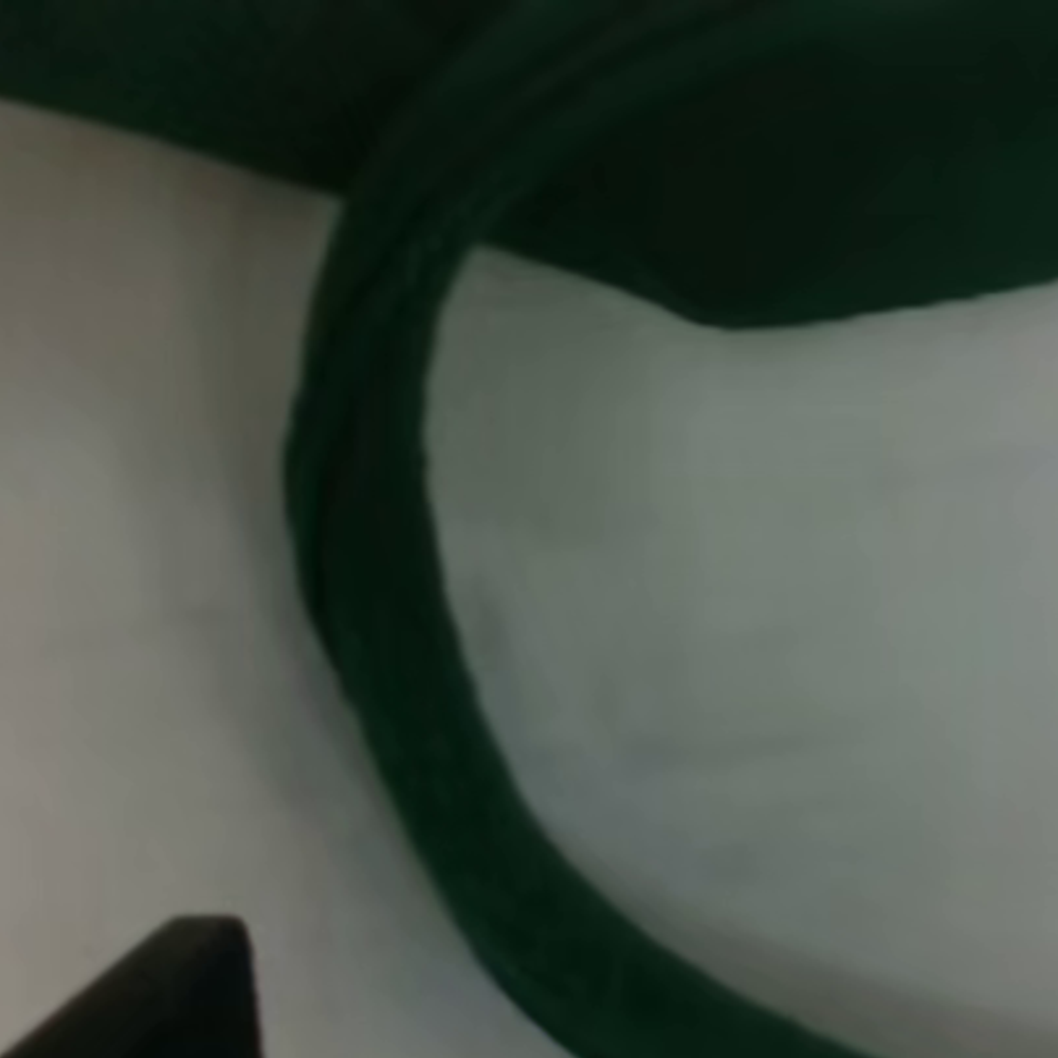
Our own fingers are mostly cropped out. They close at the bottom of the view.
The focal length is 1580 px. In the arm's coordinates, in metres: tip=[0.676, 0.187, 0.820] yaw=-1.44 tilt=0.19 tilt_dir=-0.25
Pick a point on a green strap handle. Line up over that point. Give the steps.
Green strap handle: pixel (388, 682)
Where the gripper would land: (665, 778)
Offset right in the image ≈ -0.031 m
Offset up in the image ≈ 0.013 m
Image right, in the arm's axes = (cos(yaw), sin(yaw)) = (cos(-1.44), sin(-1.44)) = (0.130, -0.991)
Image up, in the arm's axes = (-sin(yaw), cos(yaw)) = (0.991, 0.130)
Move = offset right × image right + offset up × image up = -0.031 × (0.130, -0.991) + 0.013 × (0.991, 0.130) = (0.009, 0.032) m
Target = tip + move = (0.676, 0.187) + (0.009, 0.032) = (0.685, 0.219) m
Distance to move = √(0.009² + 0.032²) = 0.033 m
Lined up before moving (within 0.02 m)? 0.033 ≥ 0.02, so no
